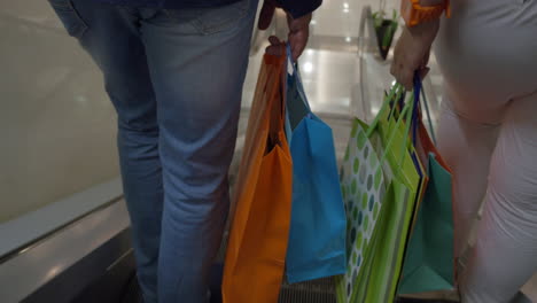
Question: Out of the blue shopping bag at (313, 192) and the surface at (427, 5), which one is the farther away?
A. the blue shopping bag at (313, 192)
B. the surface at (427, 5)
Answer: A.

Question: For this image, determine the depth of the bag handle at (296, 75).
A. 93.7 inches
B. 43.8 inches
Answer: B.

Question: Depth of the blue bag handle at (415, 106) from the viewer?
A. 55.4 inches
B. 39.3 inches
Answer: B.

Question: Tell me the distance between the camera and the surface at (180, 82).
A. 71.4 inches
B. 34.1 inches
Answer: B.

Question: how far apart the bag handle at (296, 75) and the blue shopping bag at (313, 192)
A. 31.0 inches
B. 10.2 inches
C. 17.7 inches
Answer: B.

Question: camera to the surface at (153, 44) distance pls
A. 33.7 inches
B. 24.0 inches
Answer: A.

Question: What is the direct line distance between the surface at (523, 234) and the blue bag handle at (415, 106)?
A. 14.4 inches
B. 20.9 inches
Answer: A.

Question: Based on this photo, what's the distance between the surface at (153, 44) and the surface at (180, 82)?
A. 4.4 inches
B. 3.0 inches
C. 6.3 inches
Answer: B.

